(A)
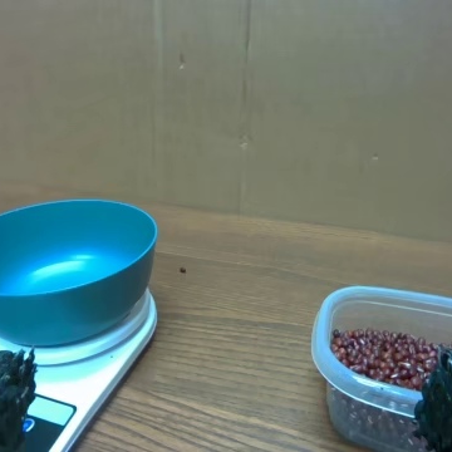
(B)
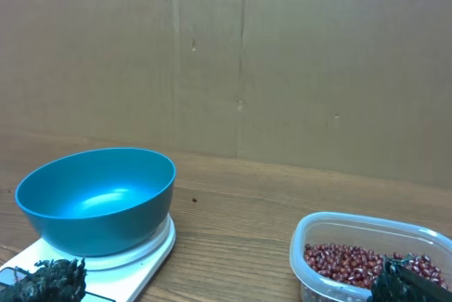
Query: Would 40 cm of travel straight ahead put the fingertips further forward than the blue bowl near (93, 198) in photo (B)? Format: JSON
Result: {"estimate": true}
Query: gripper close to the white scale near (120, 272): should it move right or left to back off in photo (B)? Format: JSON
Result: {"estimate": "right"}
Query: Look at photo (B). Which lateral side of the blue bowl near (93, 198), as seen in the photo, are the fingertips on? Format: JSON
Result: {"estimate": "right"}
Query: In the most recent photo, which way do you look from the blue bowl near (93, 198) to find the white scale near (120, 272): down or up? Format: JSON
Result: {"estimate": "down"}
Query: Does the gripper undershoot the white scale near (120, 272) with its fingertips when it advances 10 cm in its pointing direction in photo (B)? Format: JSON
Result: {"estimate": true}
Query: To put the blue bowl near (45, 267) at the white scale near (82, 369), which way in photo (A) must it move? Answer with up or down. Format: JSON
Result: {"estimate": "down"}
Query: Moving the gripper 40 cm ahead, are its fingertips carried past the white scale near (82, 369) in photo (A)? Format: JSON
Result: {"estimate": true}
